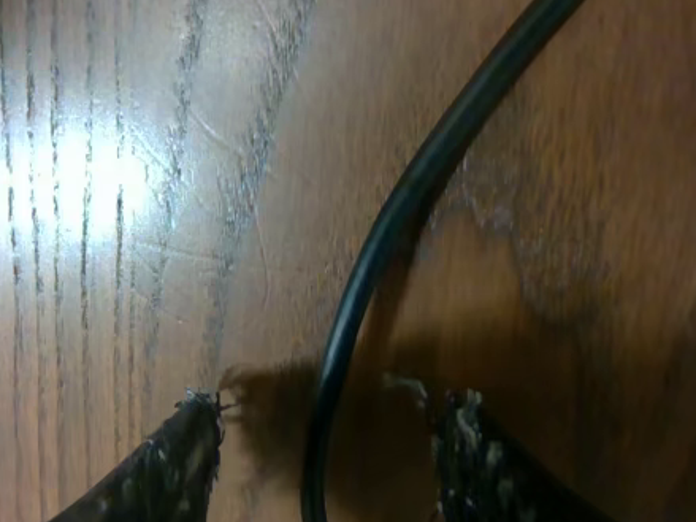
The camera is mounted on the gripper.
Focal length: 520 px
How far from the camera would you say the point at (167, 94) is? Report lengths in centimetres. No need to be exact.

9 centimetres

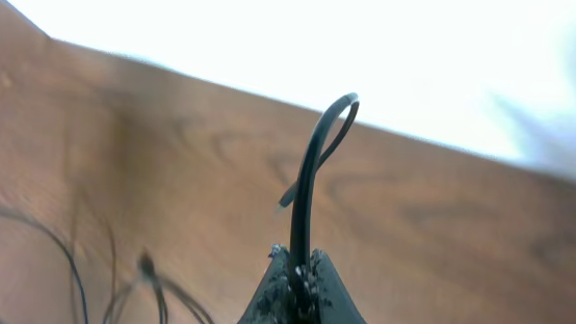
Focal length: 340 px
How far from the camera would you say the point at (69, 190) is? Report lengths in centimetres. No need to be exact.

58 centimetres

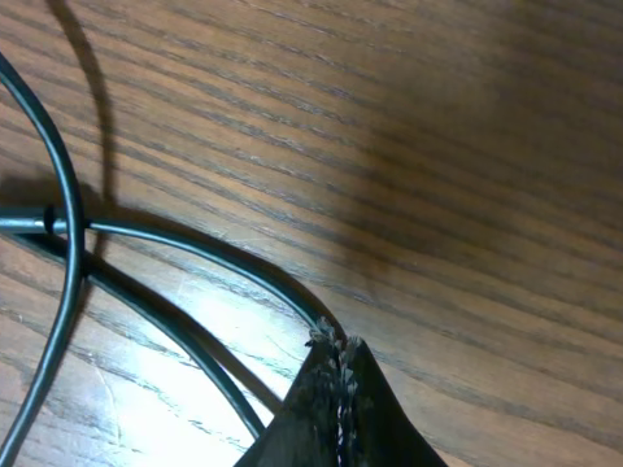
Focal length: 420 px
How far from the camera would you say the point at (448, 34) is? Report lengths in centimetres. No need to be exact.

12 centimetres

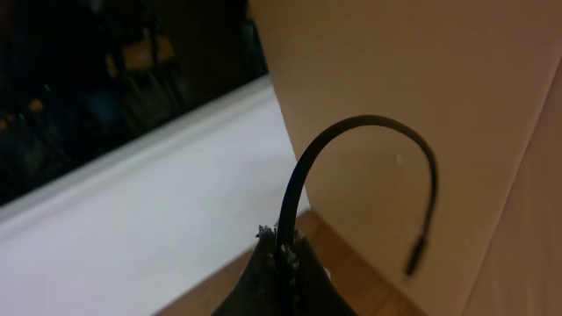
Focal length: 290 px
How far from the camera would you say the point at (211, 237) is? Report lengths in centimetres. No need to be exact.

65 centimetres

